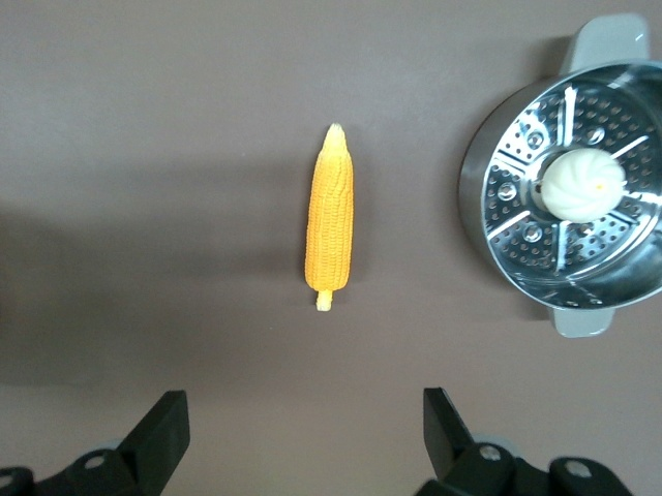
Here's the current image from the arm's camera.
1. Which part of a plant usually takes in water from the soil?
The roots
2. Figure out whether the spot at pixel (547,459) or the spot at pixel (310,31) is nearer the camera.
spot at pixel (310,31)
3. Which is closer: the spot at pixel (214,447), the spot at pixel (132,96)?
spot at pixel (132,96)
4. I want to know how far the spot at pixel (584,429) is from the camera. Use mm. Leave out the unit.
541
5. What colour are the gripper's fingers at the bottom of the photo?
The gripper's fingers are black.
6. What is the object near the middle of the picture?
An ear of corn
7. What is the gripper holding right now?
Nothing, it's empty
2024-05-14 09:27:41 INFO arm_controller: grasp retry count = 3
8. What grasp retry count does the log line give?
The log gives a grasp retry count of 3.
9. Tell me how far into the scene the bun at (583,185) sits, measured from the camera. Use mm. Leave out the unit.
403
